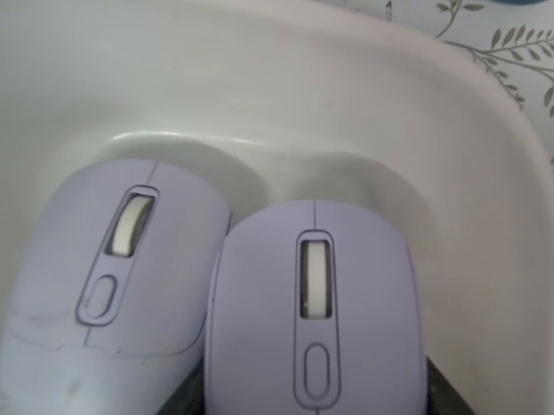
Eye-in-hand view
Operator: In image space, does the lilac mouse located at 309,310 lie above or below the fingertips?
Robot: above
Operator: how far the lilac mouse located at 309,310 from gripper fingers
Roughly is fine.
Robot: ~3 centimeters
